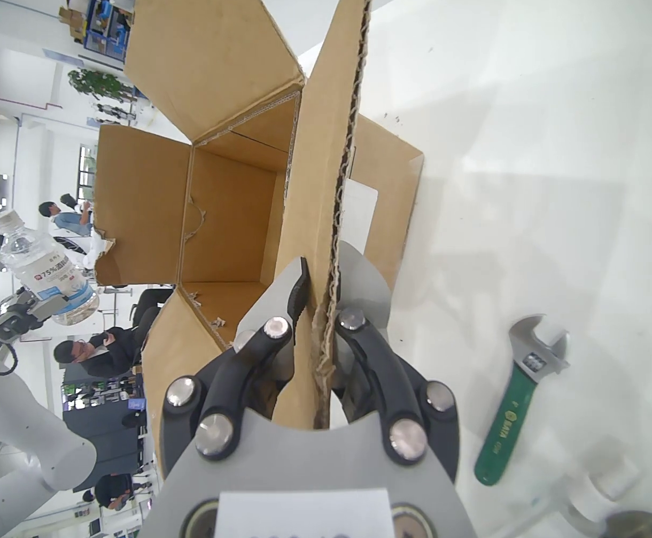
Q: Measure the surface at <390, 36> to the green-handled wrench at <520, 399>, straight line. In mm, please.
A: Approximately 401 millimetres.
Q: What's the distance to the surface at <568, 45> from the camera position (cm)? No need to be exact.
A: 17 centimetres.
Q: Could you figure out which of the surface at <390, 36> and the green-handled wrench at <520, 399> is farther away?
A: The surface at <390, 36>, it's more distant.
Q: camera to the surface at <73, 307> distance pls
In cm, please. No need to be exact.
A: It's 36 centimetres away.
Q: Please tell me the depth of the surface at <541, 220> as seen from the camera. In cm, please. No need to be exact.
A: Somewhere near 19 centimetres.
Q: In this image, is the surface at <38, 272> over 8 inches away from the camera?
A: yes
